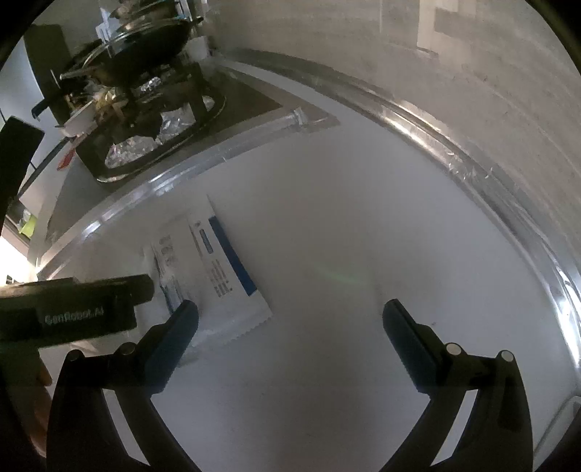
Question: Distance between the hob at [145, 119] and the white packet at [221, 276] please
Measure in cm.
Answer: 23.9 centimeters

Question: Check: the white counter at [363, 236] nearer than 30 centimeters to camera?
Answer: yes

Question: Give me the depth of the white packet at [221, 276]. Measure in cm.
Answer: 13.1 centimeters

Question: Work out how far the hob at [145, 119] is from the camera's viewpoint. Measure in cm.
Answer: 21.1 centimeters

Question: Verify: the surface at [227, 389] has smaller depth from the camera than the surface at [298, 201].
Answer: yes

Question: Tell me the distance between the surface at [139, 248] and the white counter at [363, 236]. Measure in cm.
Answer: 17.2 centimeters

Question: What distance is there between the surface at [429, 137] and the surface at [154, 118] in cm?
Answer: 30.7 centimeters

